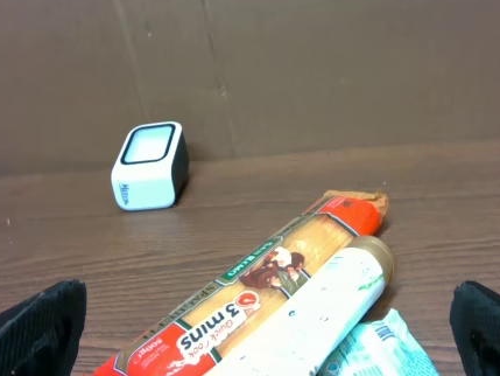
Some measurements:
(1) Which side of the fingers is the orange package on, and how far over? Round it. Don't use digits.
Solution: Left by five centimetres
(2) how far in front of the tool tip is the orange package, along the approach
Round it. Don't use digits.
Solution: Twelve centimetres
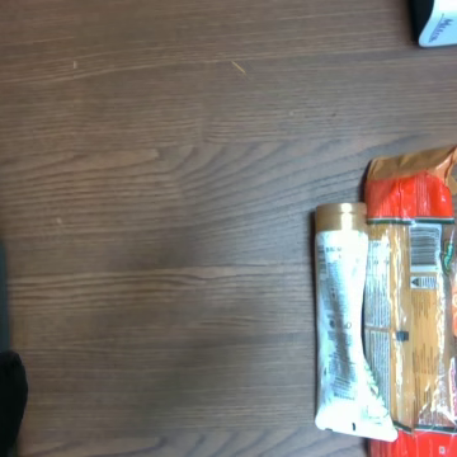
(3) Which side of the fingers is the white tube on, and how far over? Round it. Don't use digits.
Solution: Right by ten centimetres
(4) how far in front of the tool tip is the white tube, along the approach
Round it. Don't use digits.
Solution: Eighteen centimetres
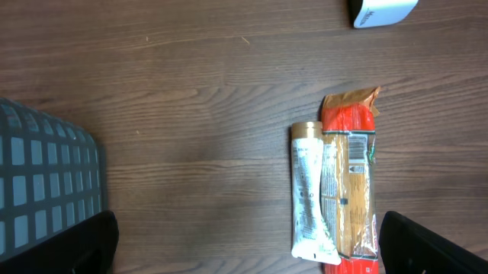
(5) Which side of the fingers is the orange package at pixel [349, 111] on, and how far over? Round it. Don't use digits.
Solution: Right by sixteen centimetres
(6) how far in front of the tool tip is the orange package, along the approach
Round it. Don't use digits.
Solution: Twenty-eight centimetres
